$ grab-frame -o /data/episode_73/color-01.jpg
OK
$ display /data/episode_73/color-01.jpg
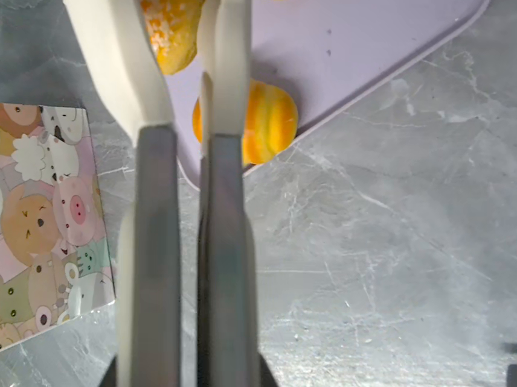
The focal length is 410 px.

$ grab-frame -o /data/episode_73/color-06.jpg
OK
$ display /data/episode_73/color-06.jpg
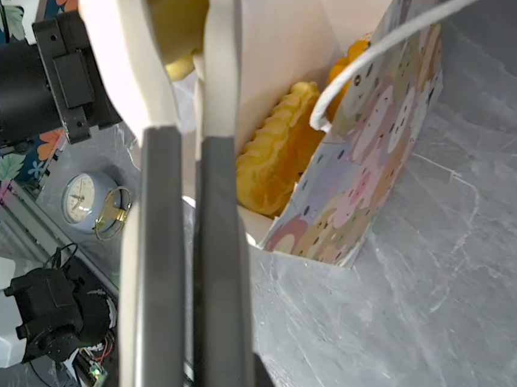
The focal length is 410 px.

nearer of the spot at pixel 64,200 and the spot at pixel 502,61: The spot at pixel 502,61
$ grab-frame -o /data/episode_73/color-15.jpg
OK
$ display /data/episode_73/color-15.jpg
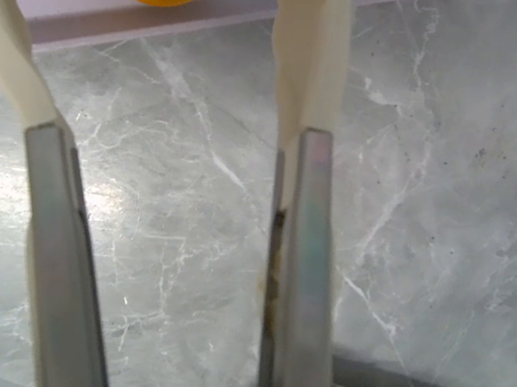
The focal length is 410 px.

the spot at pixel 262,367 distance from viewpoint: 3 inches
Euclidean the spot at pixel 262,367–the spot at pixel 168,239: 5 inches
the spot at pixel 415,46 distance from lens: 7 inches
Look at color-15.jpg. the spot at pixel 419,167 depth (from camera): 9 inches
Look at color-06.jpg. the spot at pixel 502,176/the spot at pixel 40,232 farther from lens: The spot at pixel 40,232
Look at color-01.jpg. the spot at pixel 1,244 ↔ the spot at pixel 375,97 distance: 13 inches
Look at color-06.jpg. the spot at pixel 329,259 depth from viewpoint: 14 inches
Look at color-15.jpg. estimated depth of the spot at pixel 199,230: 7 inches
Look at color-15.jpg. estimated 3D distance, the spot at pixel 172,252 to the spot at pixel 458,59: 6 inches
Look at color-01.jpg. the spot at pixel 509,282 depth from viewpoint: 11 inches
